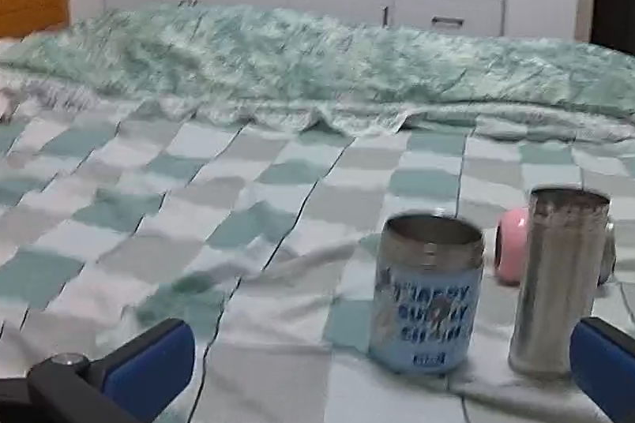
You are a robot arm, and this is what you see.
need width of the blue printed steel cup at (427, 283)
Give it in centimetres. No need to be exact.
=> It measures about 7 centimetres.
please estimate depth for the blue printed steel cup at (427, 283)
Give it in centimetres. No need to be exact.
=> Depth: 41 centimetres.
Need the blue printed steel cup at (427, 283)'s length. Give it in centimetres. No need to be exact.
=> Roughly 12 centimetres at its longest.
